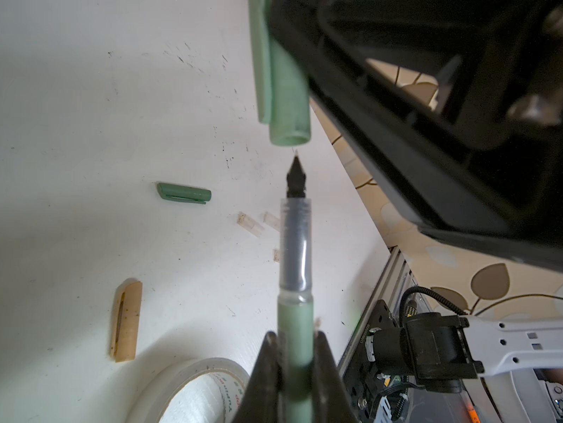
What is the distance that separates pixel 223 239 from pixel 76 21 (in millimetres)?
284

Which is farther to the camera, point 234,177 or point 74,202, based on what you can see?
point 234,177

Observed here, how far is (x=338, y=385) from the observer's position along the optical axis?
66 millimetres

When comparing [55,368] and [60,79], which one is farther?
[60,79]

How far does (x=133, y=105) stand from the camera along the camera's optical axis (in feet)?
0.942

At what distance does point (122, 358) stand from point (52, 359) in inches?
1.63

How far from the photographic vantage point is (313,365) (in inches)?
3.00

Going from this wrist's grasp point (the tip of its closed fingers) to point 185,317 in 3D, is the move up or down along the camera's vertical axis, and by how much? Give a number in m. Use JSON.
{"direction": "down", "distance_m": 0.046}

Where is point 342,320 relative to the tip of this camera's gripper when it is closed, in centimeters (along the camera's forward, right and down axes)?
(28.3, 9.5, 11.4)

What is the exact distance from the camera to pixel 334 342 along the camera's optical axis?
1.140 ft

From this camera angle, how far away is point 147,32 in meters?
0.343

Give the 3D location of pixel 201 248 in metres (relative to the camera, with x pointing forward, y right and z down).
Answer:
(0.274, -0.089, 0.040)

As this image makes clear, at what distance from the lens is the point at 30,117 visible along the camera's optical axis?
0.221 m

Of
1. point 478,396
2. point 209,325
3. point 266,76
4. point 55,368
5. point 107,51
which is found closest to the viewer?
point 266,76

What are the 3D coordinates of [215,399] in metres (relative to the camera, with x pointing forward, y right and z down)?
(0.226, -0.061, 0.166)

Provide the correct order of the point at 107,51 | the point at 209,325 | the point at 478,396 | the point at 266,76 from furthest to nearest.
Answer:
the point at 478,396, the point at 107,51, the point at 209,325, the point at 266,76

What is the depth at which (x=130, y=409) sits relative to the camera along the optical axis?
19.0cm

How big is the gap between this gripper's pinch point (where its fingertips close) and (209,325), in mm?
183

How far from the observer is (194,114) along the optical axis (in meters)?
0.342

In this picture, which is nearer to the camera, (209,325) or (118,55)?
(209,325)

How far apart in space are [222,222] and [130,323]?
0.446ft

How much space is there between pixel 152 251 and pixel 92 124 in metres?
0.135

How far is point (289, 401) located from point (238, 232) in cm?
24.9

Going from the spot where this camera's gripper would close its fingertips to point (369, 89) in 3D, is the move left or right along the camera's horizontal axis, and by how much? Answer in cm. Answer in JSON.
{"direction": "right", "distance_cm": 1.8}

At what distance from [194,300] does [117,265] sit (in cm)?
7.5

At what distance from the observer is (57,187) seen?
214 mm

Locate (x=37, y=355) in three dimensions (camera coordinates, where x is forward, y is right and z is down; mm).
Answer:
(172, -167, 92)
